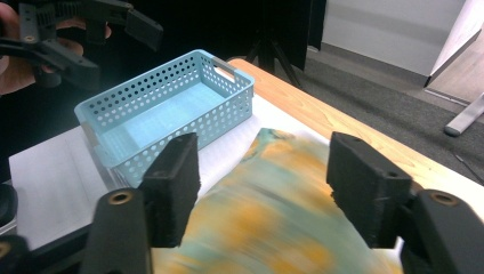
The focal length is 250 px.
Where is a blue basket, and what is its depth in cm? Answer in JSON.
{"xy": [191, 96], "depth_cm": 58.9}
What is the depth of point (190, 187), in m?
0.085
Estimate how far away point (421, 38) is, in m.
1.360
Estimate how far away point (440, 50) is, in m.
1.328
